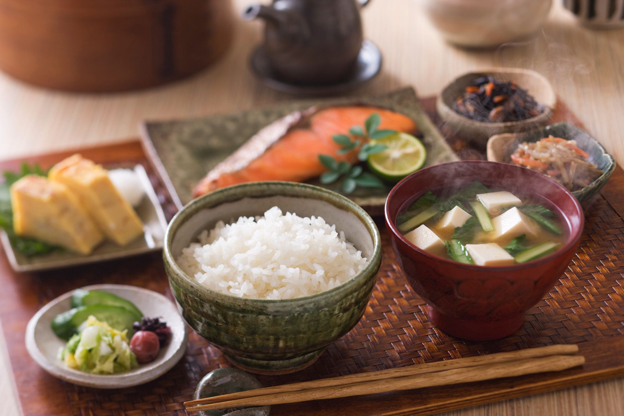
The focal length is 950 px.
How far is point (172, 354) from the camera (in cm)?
54.2
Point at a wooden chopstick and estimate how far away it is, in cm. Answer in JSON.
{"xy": [393, 372], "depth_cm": 50.9}
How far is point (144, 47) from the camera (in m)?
0.84
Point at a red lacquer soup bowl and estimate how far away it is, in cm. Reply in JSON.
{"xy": [480, 284], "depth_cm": 48.4}
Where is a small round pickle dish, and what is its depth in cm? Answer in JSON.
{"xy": [134, 377], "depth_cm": 52.9}
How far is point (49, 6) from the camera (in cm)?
81.0
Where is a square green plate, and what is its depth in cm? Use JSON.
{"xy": [234, 130], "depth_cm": 76.4}
